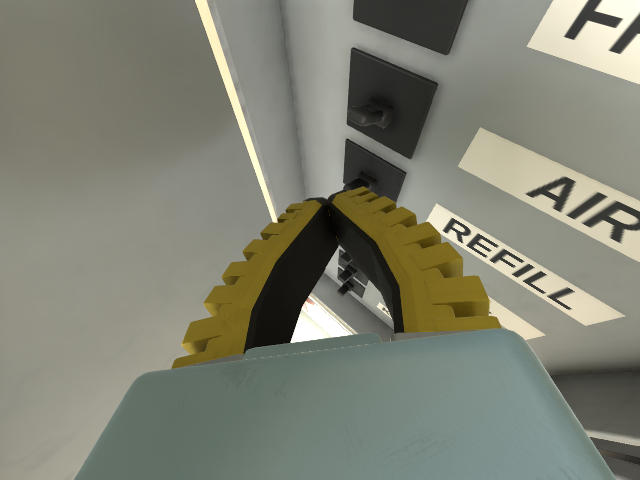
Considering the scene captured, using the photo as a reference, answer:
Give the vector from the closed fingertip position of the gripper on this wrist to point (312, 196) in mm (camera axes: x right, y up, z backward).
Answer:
(-17, 47, -215)

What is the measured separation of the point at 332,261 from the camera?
48.1 cm

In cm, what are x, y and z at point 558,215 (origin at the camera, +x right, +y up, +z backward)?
(13.3, 1.4, -15.2)

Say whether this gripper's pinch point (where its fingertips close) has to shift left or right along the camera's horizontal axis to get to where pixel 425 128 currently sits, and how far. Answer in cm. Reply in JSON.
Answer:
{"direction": "right", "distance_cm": 6.0}

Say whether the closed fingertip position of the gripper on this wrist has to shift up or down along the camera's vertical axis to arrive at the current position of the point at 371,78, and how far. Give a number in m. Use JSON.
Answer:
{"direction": "up", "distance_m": 0.092}

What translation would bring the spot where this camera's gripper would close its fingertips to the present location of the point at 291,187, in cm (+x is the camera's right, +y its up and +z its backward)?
(-4.1, 5.3, -18.7)

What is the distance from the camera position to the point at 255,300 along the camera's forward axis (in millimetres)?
88

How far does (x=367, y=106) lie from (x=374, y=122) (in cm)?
1.1

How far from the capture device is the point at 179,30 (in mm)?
142

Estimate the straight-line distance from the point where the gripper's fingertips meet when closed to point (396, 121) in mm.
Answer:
91

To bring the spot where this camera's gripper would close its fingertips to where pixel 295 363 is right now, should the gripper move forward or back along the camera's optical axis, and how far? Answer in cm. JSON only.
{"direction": "back", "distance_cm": 8.9}

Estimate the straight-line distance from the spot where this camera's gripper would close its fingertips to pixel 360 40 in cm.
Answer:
11.3

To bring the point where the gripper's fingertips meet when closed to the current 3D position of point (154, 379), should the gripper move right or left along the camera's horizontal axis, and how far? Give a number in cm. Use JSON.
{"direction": "left", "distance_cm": 4.2}

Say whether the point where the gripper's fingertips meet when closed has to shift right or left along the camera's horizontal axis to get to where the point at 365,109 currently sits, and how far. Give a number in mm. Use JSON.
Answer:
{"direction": "right", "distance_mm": 20}

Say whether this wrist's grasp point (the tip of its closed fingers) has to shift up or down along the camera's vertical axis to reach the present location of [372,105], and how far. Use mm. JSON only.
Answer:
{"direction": "up", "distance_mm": 76}

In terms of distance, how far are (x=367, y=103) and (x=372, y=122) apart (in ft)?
0.06

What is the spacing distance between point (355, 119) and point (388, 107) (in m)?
0.03

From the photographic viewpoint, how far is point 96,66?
118 millimetres

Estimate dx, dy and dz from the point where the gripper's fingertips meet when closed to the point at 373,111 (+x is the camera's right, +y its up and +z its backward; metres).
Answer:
(0.025, 0.068, -0.024)

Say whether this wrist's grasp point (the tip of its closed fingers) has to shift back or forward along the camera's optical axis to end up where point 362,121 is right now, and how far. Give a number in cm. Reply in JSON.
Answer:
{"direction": "forward", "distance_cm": 2.0}
